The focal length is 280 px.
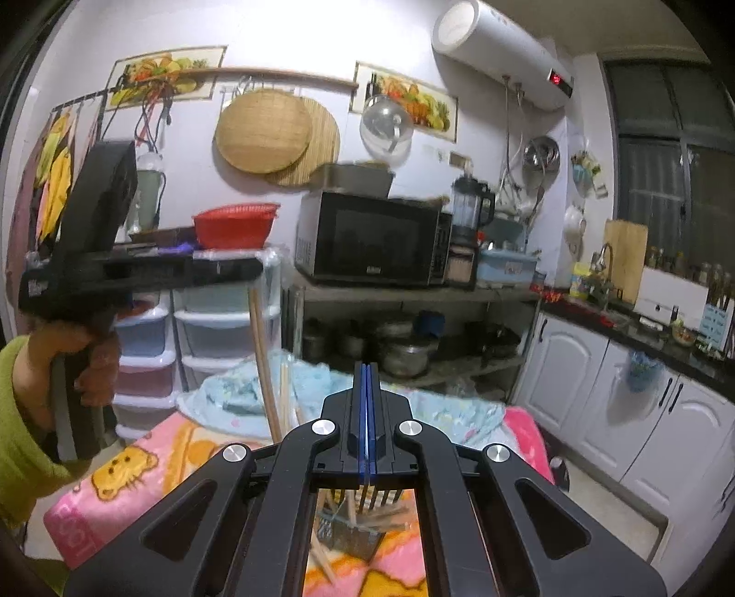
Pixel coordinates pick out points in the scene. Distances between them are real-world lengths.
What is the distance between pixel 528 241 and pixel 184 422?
191.4 centimetres

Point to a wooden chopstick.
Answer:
(261,362)

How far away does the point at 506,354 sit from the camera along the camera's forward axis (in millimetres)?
1277

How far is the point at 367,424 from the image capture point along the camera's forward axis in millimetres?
84

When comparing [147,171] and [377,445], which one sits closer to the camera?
[377,445]

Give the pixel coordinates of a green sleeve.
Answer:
(14,415)

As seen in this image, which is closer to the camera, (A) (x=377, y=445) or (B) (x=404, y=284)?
(A) (x=377, y=445)

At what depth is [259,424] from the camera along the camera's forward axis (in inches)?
20.39

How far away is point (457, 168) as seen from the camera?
129.0cm

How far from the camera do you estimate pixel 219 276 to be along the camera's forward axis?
17.4 cm

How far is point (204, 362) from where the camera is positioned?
789 millimetres

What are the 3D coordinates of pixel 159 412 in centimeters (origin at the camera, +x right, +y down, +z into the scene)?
(-73.7, 39.8, 75.8)

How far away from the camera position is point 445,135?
121.7 cm

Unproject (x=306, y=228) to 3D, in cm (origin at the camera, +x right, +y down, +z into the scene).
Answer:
(-19.6, -24.4, 91.1)

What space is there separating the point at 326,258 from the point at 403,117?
74.5cm

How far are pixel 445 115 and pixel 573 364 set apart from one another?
1.393m

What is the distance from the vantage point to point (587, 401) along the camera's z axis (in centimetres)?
95.6

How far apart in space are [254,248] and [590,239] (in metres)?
1.910

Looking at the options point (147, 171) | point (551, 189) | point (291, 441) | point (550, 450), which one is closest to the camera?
point (291, 441)
